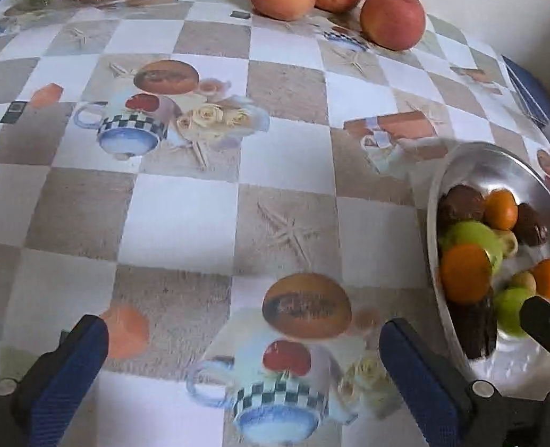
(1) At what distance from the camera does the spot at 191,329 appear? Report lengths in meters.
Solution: 0.161
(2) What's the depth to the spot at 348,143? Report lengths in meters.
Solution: 0.240
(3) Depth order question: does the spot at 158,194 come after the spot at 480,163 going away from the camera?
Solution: No.
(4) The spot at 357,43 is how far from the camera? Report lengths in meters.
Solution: 0.308
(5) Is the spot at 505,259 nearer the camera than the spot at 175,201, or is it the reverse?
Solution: spot at 175,201
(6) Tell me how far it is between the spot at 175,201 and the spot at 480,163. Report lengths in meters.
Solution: 0.250
